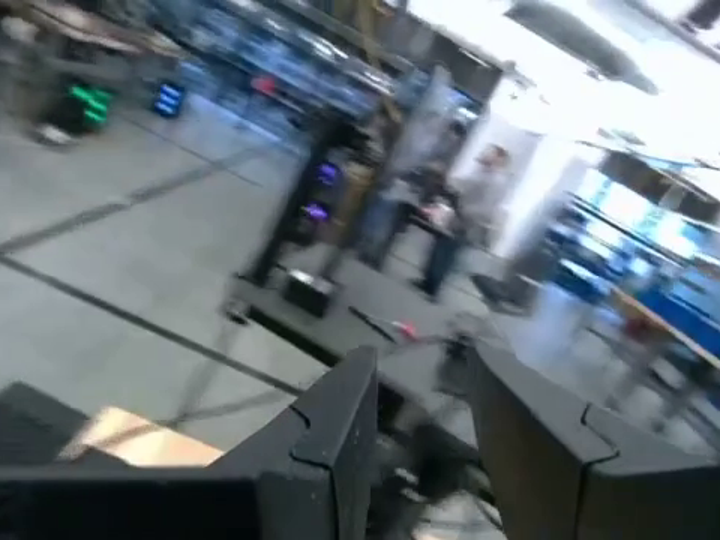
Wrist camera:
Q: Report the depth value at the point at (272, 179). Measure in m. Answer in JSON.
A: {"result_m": 5.18}
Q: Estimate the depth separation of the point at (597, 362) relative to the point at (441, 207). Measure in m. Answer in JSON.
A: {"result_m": 1.06}
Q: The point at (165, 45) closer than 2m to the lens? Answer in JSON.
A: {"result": false}
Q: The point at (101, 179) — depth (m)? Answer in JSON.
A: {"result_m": 3.64}
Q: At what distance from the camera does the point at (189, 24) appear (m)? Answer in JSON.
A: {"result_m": 4.90}
